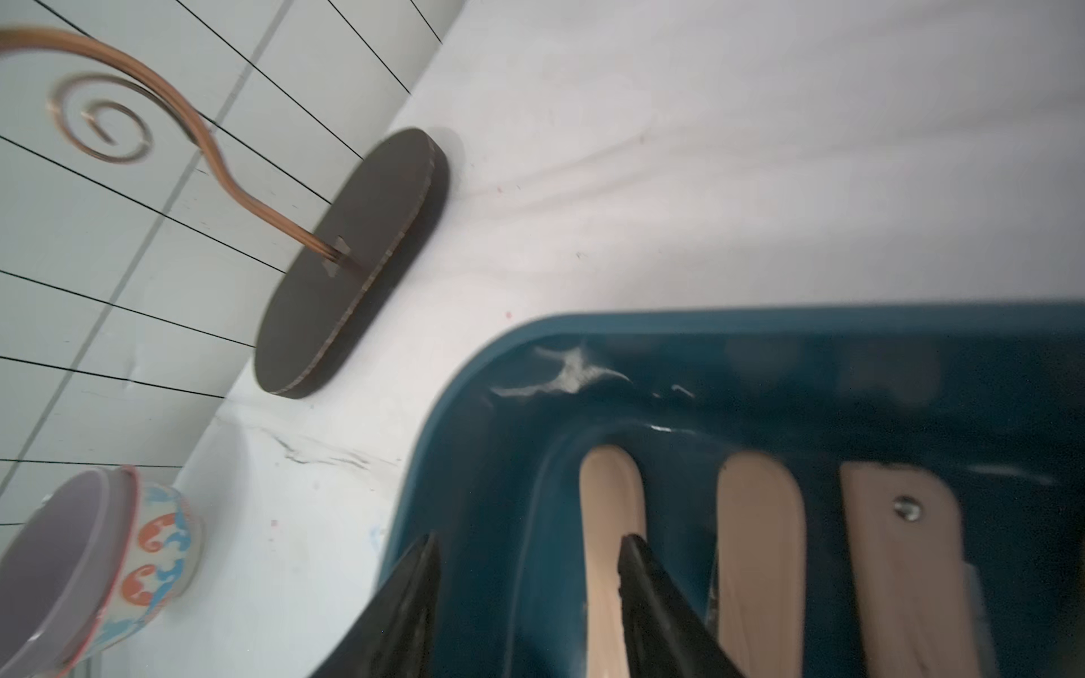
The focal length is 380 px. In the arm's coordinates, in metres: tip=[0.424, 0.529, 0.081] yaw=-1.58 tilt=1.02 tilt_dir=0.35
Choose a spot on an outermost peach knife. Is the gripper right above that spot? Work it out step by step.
Outermost peach knife: pixel (611, 499)
Where the gripper would land: (596, 552)
Error right in the image ≈ 0.007 m
Error up in the image ≈ 0.015 m
Image right, in the arm's axes = (cos(yaw), sin(yaw)) = (cos(-1.58), sin(-1.58)) = (-0.009, -1.000)
Image up, in the arm's axes = (-sin(yaw), cos(yaw)) = (1.000, -0.009)
Move = error right × image right + error up × image up = 0.007 × (-0.009, -1.000) + 0.015 × (1.000, -0.009) = (0.015, -0.007) m
Target = tip + move = (0.424, 0.529) + (0.015, -0.007) = (0.439, 0.522) m
Distance to move = √(0.015² + (-0.007)²) = 0.017 m
Lined up (within 0.02 m)? 0.017 < 0.02, so yes
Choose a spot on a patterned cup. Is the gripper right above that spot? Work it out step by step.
Patterned cup: pixel (156, 559)
Where the gripper would land: (596, 552)
Error right in the image ≈ -0.309 m
Error up in the image ≈ -0.009 m
Image right, in the arm's axes = (cos(yaw), sin(yaw)) = (cos(-1.58), sin(-1.58)) = (-0.009, -1.000)
Image up, in the arm's axes = (-sin(yaw), cos(yaw)) = (1.000, -0.009)
Move = error right × image right + error up × image up = -0.309 × (-0.009, -1.000) + (-0.009) × (1.000, -0.009) = (-0.006, 0.309) m
Target = tip + move = (0.424, 0.529) + (-0.006, 0.309) = (0.418, 0.838) m
Distance to move = √((-0.006)² + 0.309²) = 0.309 m
Lined up (within 0.02 m)? 0.309 ≥ 0.02, so no
